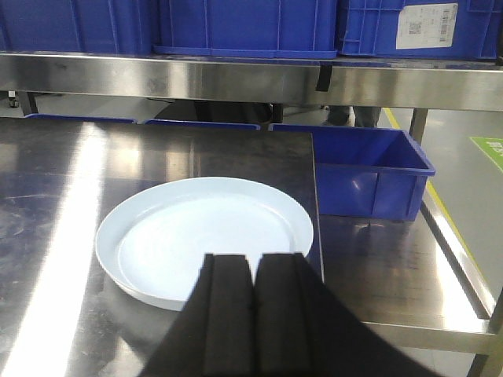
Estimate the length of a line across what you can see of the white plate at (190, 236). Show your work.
Actual size ≈ 17.9 cm
Edges: (108, 273), (287, 195)
Size in the image = √((287 − 108)² + (273 − 195)²) = 195 px
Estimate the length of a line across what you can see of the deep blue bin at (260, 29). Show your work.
Actual size ≈ 32.7 cm
Edges: (160, 29), (334, 29)
Size in the image = 334 − 160 = 174 px
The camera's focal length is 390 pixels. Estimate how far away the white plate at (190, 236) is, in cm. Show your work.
Depth = focal length × actual size ÷ size in the image = 390 × 17.9 ÷ 195 = 35.8 cm
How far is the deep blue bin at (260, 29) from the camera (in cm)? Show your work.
Depth = focal length × actual size ÷ size in the image = 390 × 32.7 ÷ 174 = 73.3 cm
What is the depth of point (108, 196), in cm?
42.3
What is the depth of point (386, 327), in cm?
78.6
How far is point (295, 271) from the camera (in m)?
0.10
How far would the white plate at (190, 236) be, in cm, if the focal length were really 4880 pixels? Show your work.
Depth = focal length × actual size ÷ size in the image = 4880 × 17.9 ÷ 195 = 448.0 cm
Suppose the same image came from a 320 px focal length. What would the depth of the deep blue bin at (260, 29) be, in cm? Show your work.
Depth = focal length × actual size ÷ size in the image = 320 × 32.7 ÷ 174 = 60.1 cm
